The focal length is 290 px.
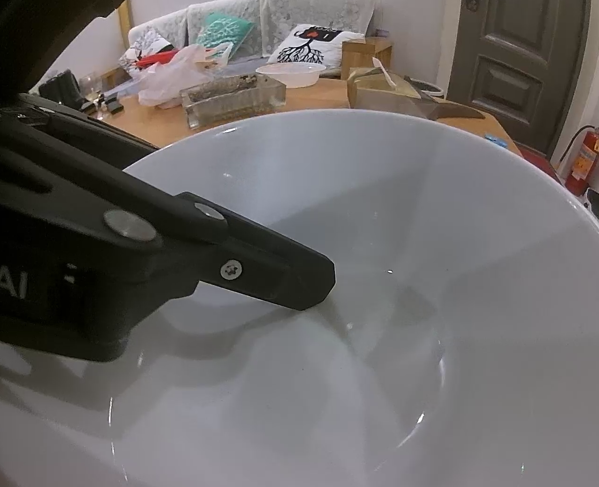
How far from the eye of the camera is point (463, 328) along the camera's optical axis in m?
0.081

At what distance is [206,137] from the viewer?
0.083m

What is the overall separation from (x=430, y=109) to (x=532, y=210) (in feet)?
0.966

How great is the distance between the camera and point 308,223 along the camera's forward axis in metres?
0.101

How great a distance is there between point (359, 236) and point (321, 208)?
16 millimetres

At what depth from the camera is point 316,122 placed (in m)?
0.087

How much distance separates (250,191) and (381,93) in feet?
0.894

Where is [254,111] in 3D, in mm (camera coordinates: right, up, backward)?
(-66, 196, -392)

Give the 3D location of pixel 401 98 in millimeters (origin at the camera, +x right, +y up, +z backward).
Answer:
(114, 171, -290)

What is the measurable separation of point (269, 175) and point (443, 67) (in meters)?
1.806

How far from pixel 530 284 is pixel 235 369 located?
0.320 feet

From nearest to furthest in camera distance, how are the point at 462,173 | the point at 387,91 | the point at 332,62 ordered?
the point at 462,173 → the point at 387,91 → the point at 332,62

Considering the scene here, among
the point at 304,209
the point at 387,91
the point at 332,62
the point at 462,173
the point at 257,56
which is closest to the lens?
the point at 462,173

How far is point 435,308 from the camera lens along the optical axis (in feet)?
0.299

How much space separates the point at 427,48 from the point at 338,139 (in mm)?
1774

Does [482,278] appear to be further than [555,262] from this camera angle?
Yes

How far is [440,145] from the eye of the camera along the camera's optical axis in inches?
2.92

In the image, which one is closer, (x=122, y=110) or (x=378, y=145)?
(x=378, y=145)

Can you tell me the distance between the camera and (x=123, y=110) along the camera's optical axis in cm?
58.1

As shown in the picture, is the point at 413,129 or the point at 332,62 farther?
the point at 332,62

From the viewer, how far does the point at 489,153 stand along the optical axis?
0.063 m

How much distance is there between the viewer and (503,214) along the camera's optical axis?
65 mm

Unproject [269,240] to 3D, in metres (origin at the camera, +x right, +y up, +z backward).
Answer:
(-0.008, 0.001, -0.074)
